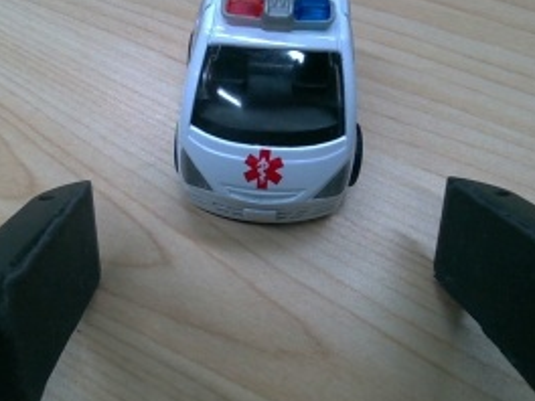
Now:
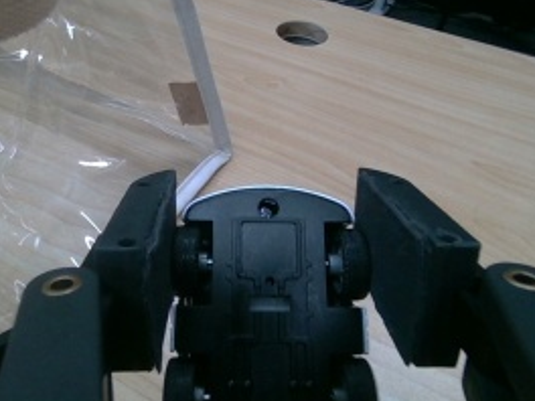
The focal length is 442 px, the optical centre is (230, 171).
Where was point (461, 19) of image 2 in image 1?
out of view
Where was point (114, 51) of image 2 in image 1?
out of view
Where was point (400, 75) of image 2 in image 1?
out of view
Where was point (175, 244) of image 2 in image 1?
on the gripper
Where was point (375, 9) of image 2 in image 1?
out of view
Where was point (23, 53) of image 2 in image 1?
out of view
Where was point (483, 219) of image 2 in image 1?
out of view
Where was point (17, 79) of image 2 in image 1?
out of view
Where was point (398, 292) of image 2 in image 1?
on the gripper
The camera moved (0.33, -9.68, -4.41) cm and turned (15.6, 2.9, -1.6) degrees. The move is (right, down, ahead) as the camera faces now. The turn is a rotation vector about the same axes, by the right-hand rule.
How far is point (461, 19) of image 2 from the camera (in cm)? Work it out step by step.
Match in image 1: out of view, so can't triangulate
Depth by eye ≈ 185.1 cm
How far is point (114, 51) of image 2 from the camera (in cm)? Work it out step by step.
Match in image 1: out of view, so can't triangulate
Depth by eye ≈ 37.8 cm
